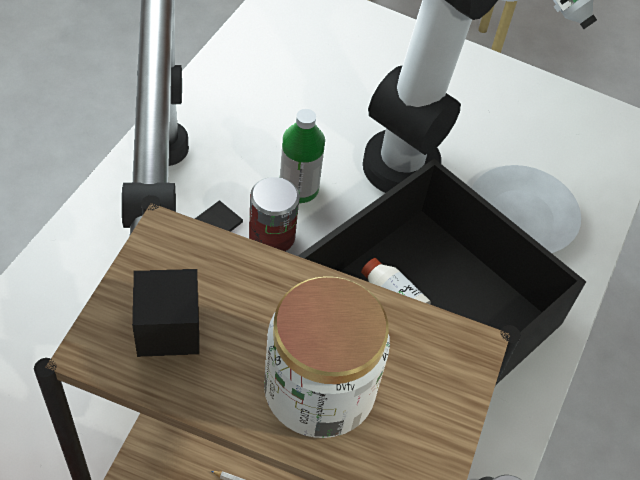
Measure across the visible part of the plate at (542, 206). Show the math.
Physical size ≈ 17.5 cm
Endpoints: (495, 168), (576, 233)
Size in pixels = √((576 − 495)² + (233 − 168)²) = 104 px
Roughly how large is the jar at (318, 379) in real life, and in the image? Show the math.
Physical size ≈ 11.6 cm
Endpoints: (305, 435), (344, 279)
Size in pixels = √((344 − 305)² + (435 − 279)²) = 161 px
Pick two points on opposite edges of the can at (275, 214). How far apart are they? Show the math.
Physical size ≈ 7.0 cm
Endpoints: (250, 213), (297, 215)
Size in pixels = √((297 − 250)² + (215 − 213)²) = 47 px
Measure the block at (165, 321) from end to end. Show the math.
Physical size ≈ 6.4 cm
Endpoints: (164, 270), (166, 355)
Size in pixels = √((166 − 164)² + (355 − 270)²) = 85 px
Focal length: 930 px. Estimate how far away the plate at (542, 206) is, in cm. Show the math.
Depth = focal length × physical size / size in pixels = 930 × 17.5 / 104 = 156.5 cm
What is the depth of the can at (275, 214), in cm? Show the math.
Depth = focal length × physical size / size in pixels = 930 × 7.0 / 47 = 138.5 cm
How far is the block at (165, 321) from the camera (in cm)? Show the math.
Depth = focal length × physical size / size in pixels = 930 × 6.4 / 85 = 70.0 cm
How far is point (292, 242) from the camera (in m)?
1.46
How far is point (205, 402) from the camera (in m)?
0.67
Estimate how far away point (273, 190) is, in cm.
139.1
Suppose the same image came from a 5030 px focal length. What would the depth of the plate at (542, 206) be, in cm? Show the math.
Depth = focal length × physical size / size in pixels = 5030 × 17.5 / 104 = 846.4 cm
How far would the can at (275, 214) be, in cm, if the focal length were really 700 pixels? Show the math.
Depth = focal length × physical size / size in pixels = 700 × 7.0 / 47 = 104.3 cm
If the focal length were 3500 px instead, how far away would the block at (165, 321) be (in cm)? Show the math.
Depth = focal length × physical size / size in pixels = 3500 × 6.4 / 85 = 263.5 cm
